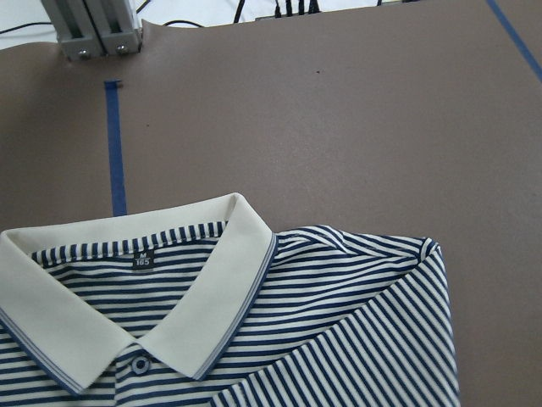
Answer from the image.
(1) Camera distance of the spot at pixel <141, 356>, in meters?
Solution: 0.242 m
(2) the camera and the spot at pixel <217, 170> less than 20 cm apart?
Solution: No
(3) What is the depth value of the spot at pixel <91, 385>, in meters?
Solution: 0.234 m
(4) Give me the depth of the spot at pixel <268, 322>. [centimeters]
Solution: 25.8 cm
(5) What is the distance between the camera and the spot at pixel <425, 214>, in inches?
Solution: 12.0 in
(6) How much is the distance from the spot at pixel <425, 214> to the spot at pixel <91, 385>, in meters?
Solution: 0.259 m
